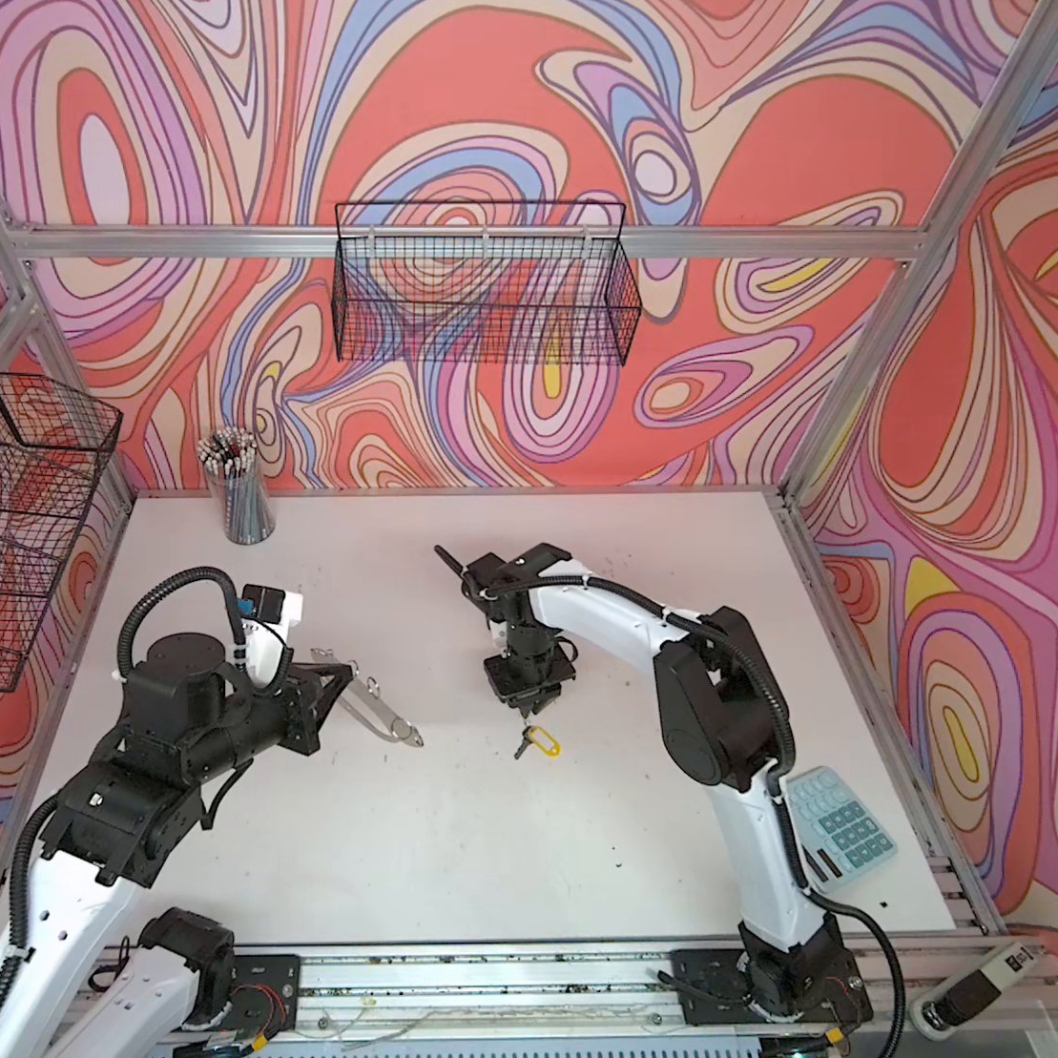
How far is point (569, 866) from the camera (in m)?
0.84
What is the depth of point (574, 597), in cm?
68.4
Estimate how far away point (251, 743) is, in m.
0.58
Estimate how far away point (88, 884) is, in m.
0.45
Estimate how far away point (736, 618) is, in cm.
59.8
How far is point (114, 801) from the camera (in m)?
0.48
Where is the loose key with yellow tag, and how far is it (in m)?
(536, 737), 0.945 m
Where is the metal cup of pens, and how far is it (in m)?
(229, 458), 1.040 m
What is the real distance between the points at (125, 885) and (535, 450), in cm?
95.1
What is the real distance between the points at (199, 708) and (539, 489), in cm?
88.7
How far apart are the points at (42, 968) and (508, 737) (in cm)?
62.1
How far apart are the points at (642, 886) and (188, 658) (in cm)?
61.7
